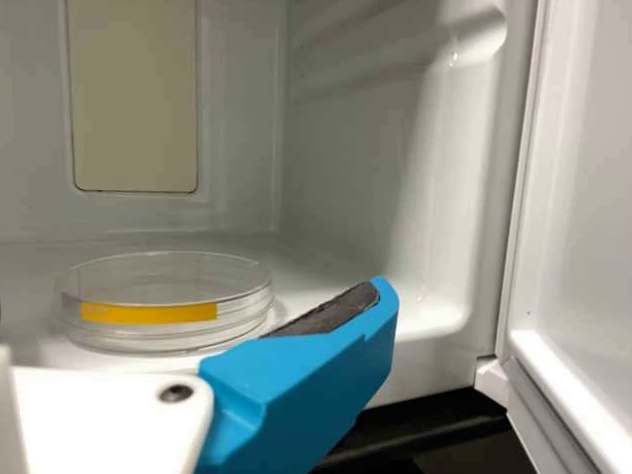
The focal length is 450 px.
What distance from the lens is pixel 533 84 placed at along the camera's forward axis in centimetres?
14.0

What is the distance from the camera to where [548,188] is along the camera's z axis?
0.468 ft

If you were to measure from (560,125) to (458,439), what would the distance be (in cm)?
10.8

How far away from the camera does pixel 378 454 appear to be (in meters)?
0.15

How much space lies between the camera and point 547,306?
5.67 inches

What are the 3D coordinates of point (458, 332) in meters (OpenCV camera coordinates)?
(0.049, 0.033, 0.157)

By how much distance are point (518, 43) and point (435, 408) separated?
12.4cm

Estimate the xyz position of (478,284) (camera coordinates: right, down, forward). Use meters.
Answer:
(0.057, 0.017, 0.158)

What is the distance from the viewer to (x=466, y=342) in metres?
0.16

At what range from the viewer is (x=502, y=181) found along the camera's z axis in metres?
0.15

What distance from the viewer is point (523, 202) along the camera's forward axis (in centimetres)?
14.5

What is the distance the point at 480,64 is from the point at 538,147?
1.43 inches

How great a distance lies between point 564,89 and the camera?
137 millimetres

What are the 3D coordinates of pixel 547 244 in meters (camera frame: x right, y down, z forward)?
(0.074, 0.002, 0.145)

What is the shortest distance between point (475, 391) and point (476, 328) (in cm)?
2.4

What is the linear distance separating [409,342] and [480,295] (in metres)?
0.03

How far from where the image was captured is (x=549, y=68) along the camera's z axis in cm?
13.6
